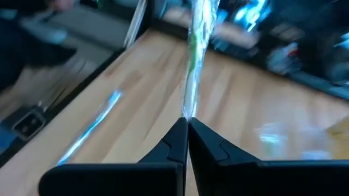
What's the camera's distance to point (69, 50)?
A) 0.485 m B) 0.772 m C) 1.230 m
A)
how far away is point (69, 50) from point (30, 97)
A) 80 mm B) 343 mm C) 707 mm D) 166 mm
D)
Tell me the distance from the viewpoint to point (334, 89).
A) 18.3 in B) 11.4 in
A)
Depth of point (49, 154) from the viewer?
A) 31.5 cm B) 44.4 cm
A)
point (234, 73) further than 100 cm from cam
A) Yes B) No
B)
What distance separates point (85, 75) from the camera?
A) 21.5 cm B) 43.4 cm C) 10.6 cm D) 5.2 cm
B)
